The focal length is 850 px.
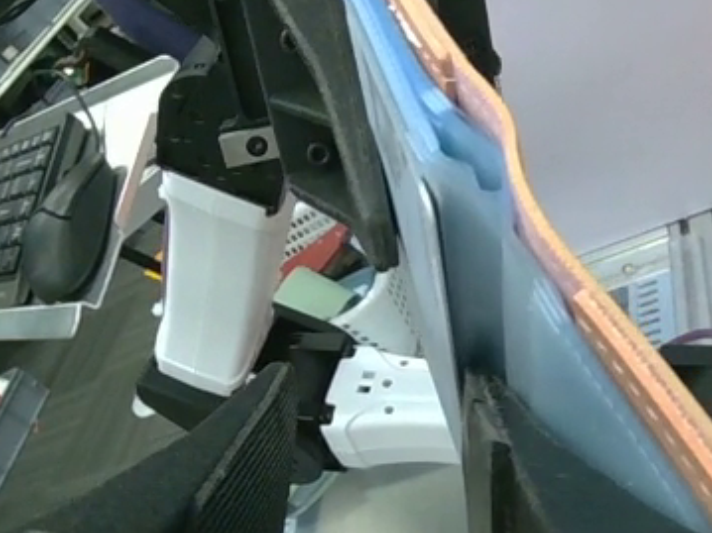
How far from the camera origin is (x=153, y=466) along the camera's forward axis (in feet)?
0.32

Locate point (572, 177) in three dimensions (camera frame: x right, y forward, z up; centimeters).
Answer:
(19.0, 73.6, 7.8)

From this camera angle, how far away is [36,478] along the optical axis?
3206 mm

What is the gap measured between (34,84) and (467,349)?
15.405ft

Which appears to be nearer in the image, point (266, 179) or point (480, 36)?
point (480, 36)

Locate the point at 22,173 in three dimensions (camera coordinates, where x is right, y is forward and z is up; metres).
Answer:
(-0.241, 0.636, 0.068)

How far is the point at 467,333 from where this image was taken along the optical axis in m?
0.14

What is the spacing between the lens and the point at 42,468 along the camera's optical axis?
3.24 m

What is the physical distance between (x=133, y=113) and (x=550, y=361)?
0.52 metres

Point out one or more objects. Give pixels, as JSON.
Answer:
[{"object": "holder", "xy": [516, 300]}]

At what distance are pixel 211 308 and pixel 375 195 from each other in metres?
0.30

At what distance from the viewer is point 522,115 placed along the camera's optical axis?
70.5 cm

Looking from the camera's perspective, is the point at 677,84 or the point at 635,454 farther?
the point at 677,84

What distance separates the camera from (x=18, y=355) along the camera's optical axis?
14.162ft

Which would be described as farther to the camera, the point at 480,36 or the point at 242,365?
the point at 242,365

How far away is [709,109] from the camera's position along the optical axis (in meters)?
0.66

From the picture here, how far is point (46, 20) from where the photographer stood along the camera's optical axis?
4.40 meters

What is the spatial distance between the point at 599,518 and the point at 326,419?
432 mm
